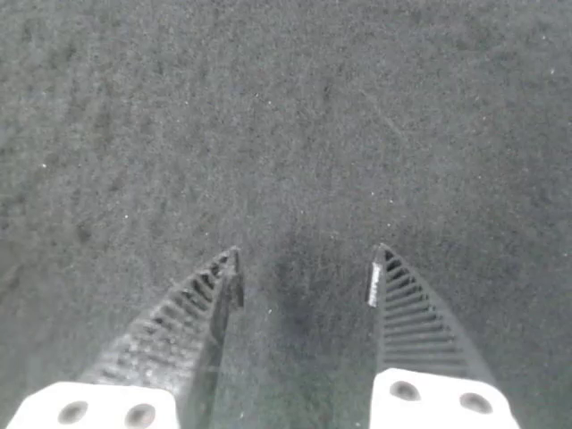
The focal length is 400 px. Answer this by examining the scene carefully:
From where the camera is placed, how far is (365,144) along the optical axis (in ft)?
0.49

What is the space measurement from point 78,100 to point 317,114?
0.305 feet

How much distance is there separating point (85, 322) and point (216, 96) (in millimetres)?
95

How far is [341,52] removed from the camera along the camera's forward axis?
156 mm

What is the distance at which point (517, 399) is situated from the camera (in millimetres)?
132

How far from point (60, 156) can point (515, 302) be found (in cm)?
17.2

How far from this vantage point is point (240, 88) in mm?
156

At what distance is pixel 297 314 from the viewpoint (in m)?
0.14

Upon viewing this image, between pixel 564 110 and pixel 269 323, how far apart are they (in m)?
0.13

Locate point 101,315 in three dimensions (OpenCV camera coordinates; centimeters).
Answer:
(-6.4, 3.8, 14.4)

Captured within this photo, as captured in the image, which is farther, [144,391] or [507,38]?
[507,38]

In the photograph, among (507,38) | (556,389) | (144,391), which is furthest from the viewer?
(507,38)

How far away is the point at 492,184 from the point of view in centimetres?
14.5

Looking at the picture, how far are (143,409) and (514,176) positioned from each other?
0.14 meters

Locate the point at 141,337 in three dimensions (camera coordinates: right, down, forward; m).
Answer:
(-0.031, 0.029, 0.091)

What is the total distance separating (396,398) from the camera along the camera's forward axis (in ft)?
0.25

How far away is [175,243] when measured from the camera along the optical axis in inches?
5.78

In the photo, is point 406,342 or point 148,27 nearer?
point 406,342

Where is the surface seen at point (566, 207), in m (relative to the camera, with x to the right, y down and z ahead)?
(0.100, 0.000, 0.142)

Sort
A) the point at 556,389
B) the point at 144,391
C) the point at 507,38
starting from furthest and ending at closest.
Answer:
the point at 507,38
the point at 556,389
the point at 144,391

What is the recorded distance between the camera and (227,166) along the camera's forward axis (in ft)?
0.49

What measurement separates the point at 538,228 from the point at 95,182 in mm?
160
